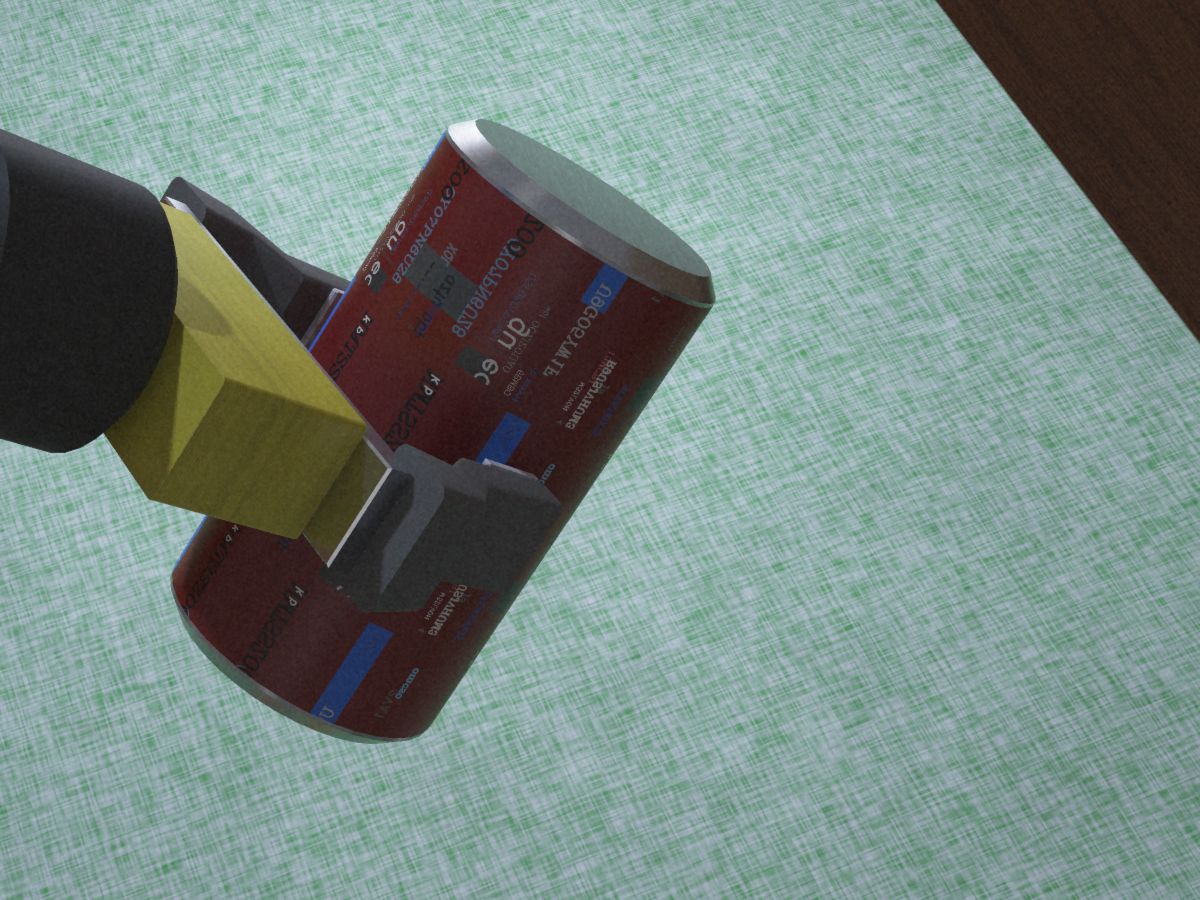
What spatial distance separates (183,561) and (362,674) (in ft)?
0.16

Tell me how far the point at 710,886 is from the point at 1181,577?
0.23 m

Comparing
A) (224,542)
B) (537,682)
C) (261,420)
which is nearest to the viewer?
(261,420)

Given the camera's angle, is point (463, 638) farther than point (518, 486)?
Yes

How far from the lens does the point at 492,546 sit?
0.42m

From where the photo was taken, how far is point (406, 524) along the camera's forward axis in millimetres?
388

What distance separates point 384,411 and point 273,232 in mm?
534

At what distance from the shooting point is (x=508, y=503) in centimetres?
41.6

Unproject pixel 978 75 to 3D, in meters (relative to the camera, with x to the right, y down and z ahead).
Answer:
(0.177, -0.175, 1.009)

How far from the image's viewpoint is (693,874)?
0.76 m

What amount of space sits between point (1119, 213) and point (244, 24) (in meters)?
1.41

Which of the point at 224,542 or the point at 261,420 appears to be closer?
the point at 261,420

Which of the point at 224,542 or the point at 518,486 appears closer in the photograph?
the point at 518,486

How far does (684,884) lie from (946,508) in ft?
0.64

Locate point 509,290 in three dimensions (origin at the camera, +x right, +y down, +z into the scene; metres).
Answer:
(-0.018, -0.031, 0.420)

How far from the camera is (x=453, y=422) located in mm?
427

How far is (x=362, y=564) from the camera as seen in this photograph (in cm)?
39.4

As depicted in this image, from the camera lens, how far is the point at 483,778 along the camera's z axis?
0.79 meters

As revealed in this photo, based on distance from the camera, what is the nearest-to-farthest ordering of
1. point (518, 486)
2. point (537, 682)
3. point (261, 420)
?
point (261, 420), point (518, 486), point (537, 682)

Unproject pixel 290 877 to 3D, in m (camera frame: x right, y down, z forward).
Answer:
(-0.109, 0.151, 0.763)

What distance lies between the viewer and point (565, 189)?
434mm

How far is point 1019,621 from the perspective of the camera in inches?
32.61

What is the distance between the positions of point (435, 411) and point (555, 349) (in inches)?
1.06
